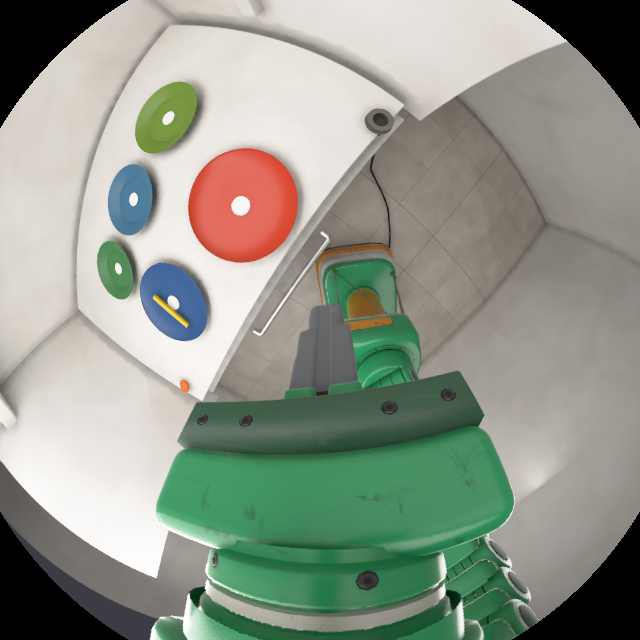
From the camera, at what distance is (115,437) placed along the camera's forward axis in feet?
1.951

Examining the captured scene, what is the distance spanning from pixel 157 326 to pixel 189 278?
30.1 cm

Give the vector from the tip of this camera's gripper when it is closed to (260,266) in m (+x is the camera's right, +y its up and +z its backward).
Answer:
(-0.184, 0.161, -0.489)

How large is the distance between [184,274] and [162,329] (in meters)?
0.293

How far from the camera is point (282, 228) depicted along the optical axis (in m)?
0.569

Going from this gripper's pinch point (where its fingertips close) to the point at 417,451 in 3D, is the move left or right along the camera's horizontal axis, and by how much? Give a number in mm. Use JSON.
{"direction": "right", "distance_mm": 16}

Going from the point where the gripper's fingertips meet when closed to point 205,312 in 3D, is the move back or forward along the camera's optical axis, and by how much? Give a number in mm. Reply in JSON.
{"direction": "forward", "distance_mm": 554}

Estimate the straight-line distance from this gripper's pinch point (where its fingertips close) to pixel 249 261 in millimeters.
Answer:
527

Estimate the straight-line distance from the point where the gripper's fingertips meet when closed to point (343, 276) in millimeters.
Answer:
965

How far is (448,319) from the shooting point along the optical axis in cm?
152.7

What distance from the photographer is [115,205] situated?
494 millimetres

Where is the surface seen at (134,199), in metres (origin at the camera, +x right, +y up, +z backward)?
(-0.635, 0.413, -0.504)

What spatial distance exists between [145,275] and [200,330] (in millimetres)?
301

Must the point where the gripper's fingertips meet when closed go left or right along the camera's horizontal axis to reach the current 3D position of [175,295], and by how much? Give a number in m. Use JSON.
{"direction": "left", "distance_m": 0.528}

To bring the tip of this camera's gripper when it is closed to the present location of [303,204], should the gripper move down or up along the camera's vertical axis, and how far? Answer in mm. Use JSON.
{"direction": "up", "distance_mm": 311}

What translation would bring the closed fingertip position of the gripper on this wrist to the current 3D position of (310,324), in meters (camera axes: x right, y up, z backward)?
(-0.012, -0.001, 0.025)

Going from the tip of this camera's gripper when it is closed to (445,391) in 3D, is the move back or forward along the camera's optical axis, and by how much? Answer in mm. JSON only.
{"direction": "back", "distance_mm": 98}

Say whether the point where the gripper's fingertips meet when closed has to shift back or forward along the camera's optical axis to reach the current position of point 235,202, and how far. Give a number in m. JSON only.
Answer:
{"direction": "forward", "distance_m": 0.384}

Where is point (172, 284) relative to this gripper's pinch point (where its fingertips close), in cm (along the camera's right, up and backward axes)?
(-52.8, 12.7, -51.7)

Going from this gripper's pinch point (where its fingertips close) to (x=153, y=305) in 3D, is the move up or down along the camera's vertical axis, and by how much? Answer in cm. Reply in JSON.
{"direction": "up", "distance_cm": 5.8}
